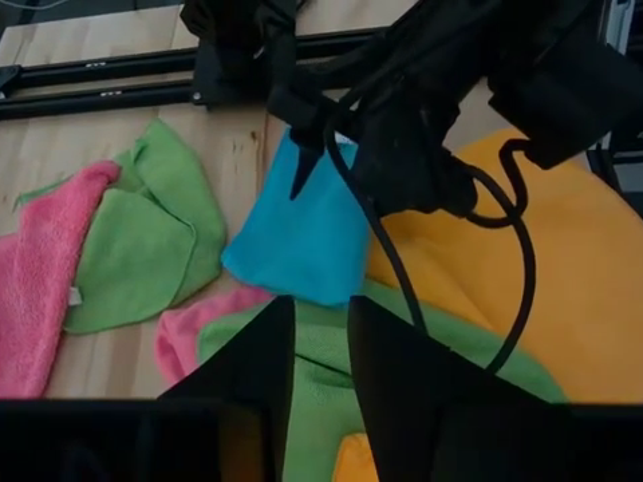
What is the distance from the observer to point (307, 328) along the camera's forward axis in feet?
1.176

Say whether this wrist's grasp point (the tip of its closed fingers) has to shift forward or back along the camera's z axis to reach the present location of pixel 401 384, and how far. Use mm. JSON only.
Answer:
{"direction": "back", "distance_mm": 37}

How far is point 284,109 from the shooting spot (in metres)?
0.308

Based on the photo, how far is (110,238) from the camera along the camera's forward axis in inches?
16.97

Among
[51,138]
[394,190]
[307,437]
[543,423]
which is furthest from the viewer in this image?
[51,138]

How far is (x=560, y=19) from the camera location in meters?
0.241

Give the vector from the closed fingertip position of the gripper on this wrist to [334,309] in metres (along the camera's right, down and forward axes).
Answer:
(0.009, 0.041, 0.279)

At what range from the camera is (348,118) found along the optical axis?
32.4 centimetres

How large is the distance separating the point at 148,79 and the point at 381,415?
57.9 cm

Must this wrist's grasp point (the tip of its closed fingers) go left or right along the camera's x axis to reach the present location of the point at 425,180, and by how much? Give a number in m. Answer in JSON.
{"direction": "right", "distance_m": 0.065}

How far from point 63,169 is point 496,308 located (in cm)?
50.5

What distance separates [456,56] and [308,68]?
0.903 ft

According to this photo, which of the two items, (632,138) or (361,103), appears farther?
(632,138)

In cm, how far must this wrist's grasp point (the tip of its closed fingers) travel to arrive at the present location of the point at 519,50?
21.3

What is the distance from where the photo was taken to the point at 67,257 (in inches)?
16.43

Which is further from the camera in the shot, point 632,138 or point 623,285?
point 632,138

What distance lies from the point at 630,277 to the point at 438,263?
159mm

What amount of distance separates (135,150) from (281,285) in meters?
0.253

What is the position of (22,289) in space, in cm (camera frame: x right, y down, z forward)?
(-30.4, 5.0, 41.4)

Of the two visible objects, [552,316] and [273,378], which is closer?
[273,378]

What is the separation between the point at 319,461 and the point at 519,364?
0.567 feet

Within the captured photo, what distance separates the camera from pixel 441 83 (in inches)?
11.23

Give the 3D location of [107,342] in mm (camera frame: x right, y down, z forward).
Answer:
(-212, 100, 412)

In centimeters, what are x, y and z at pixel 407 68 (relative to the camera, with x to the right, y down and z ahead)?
(5.6, -11.2, 28.7)

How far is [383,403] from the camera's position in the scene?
81mm

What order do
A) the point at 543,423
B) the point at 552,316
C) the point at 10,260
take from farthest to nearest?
the point at 10,260
the point at 552,316
the point at 543,423

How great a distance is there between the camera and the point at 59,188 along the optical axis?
1.495 feet
